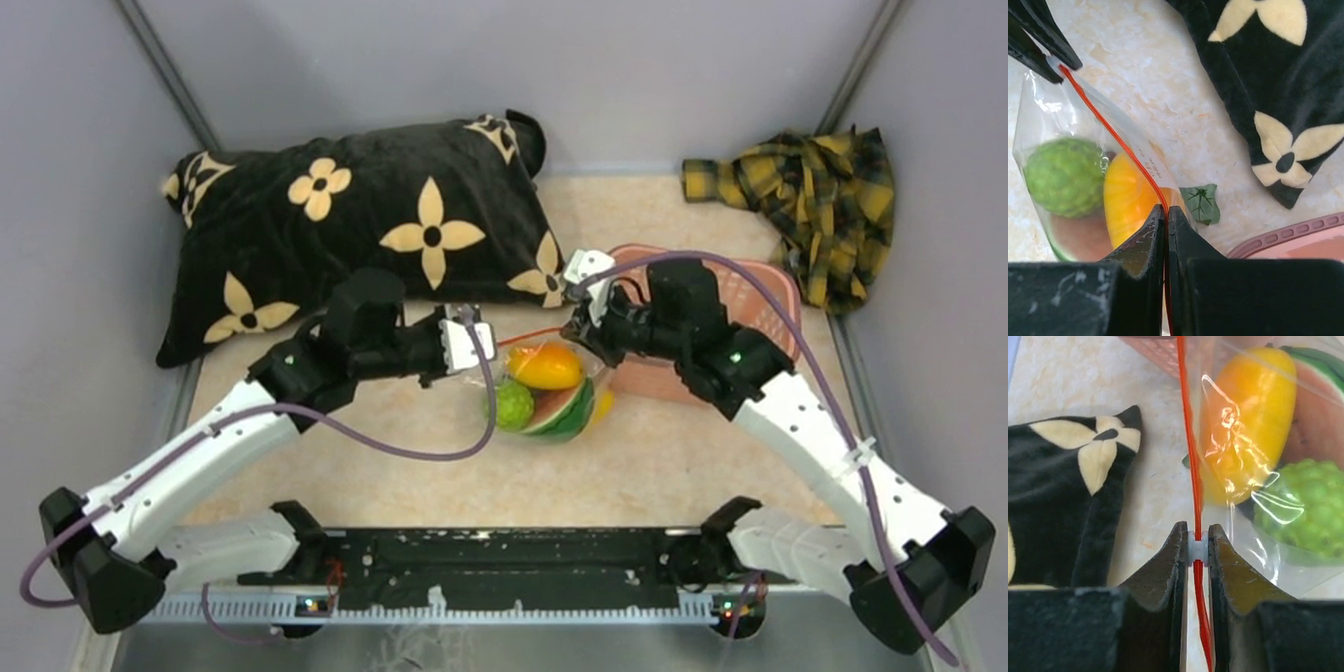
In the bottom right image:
(1) So how far away from us is the slider at <1197, 549> in this picture? Roughly is fine.
Solution: 14 cm
(2) How far off is the spot at pixel <1176, 631> from whoever took this picture? Roughly is fine.
Solution: 9 cm
(3) What distance separates the spot at pixel <1129, 403> from the camera? Roughly is fine.
Solution: 48 cm
(4) Please tell me the depth of the spot at pixel <1317, 542> as seen from the camera. Roughly is fine.
Solution: 21 cm
(5) Where along the depth axis is the spot at pixel <1109, 521>, counting from the camera? Roughly is fine.
Solution: 39 cm
